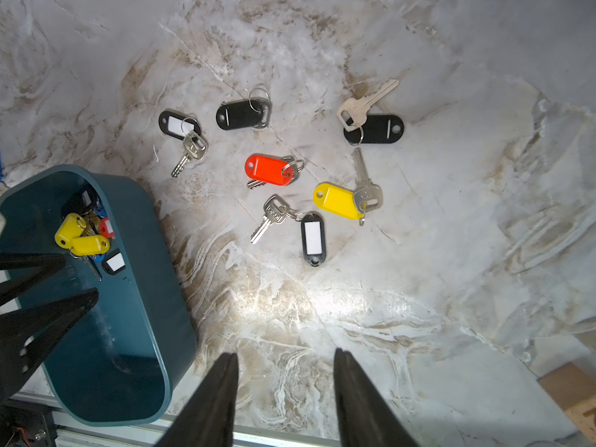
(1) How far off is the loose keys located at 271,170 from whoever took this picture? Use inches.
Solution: 9.4 inches
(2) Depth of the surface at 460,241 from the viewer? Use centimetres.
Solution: 21.8 centimetres
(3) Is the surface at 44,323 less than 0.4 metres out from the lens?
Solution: Yes
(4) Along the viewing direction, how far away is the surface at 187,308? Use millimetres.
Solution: 289 millimetres
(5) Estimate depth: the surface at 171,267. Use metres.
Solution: 0.267 metres
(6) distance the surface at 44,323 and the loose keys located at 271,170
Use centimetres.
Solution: 21.1 centimetres
